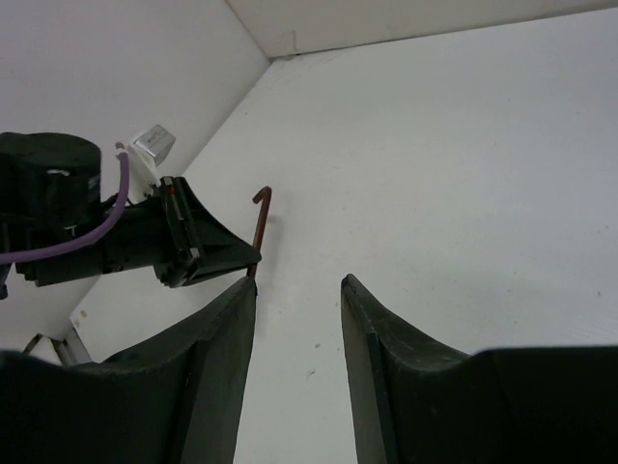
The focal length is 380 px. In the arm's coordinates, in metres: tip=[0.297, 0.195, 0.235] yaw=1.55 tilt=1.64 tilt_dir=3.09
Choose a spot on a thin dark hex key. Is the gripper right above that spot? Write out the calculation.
Thin dark hex key: pixel (265, 193)
Where the gripper would land: (451, 432)
Gap right in the image ≈ -0.170 m
Gap up in the image ≈ 0.334 m
Image right, in the arm's axes = (cos(yaw), sin(yaw)) = (cos(1.55), sin(1.55)) = (0.021, 1.000)
Image up, in the arm's axes = (-sin(yaw), cos(yaw)) = (-1.000, 0.021)
Move = gap right × image right + gap up × image up = -0.170 × (0.021, 1.000) + 0.334 × (-1.000, 0.021) = (-0.338, -0.163) m
Target = tip + move = (0.297, 0.195) + (-0.338, -0.163) = (-0.041, 0.032) m
Distance to move = √((-0.338)² + (-0.163)²) = 0.375 m
Lined up (within 0.02 m)? 0.375 ≥ 0.02, so no
